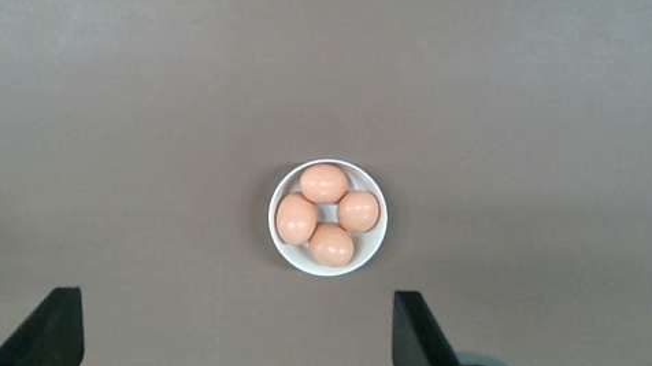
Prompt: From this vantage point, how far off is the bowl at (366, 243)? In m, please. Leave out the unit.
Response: 0.537

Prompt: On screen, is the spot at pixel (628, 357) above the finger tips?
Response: no

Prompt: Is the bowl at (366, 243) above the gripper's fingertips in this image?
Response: yes

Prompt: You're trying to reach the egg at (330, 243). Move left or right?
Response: right

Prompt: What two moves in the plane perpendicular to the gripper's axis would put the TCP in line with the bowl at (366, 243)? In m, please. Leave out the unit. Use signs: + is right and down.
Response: 0.105, 0.119

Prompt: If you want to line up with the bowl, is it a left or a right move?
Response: right

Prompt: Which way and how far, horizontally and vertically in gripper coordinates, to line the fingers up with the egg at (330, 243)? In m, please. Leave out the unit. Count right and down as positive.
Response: 0.067, 0.116

